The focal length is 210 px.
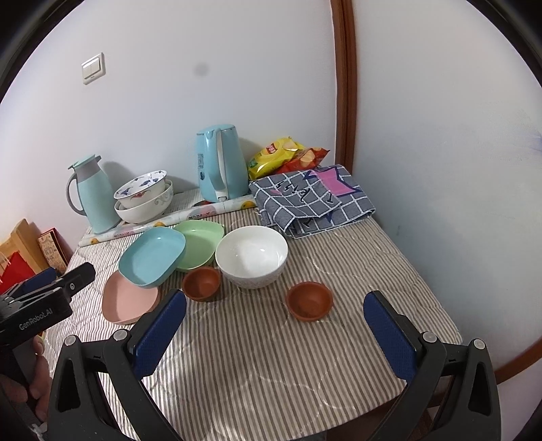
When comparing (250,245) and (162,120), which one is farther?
(162,120)

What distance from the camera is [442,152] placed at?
320 millimetres

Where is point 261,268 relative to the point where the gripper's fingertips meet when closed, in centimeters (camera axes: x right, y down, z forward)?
(-2.7, 3.1, 24.8)

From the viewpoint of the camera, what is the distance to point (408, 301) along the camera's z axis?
11.99 inches

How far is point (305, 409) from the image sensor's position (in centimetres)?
19.6

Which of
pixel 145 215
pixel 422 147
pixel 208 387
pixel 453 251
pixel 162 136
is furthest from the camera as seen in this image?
pixel 162 136

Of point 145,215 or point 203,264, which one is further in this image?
point 145,215

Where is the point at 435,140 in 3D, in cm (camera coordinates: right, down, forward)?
(35.4, -20.1, 32.8)

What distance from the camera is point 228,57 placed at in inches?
17.38

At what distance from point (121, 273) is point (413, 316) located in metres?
0.534

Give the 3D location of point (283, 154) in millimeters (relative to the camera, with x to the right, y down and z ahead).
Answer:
(23, -219, 569)

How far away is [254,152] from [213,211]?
266 mm

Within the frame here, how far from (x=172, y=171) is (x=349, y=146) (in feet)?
2.016

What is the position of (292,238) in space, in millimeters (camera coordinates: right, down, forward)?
(36, 16, 445)

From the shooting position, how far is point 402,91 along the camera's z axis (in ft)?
1.182

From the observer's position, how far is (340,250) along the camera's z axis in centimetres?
41.1

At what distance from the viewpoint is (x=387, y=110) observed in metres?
0.446

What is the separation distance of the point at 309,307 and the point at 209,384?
195mm

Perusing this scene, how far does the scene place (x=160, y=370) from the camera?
23.2 centimetres

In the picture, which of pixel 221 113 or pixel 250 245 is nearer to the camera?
pixel 250 245

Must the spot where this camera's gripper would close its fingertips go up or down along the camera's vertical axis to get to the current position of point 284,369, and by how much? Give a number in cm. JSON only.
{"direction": "down", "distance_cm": 15.4}

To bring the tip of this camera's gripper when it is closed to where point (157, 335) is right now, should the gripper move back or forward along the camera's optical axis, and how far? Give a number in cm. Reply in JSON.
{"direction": "back", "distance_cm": 5.6}

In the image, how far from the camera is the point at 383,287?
334 mm

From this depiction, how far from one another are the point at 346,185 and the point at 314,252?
21.4 centimetres

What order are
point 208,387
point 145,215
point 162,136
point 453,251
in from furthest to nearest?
point 162,136, point 145,215, point 453,251, point 208,387

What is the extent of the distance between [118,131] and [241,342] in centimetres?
68.4

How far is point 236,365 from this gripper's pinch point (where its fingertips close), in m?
0.204
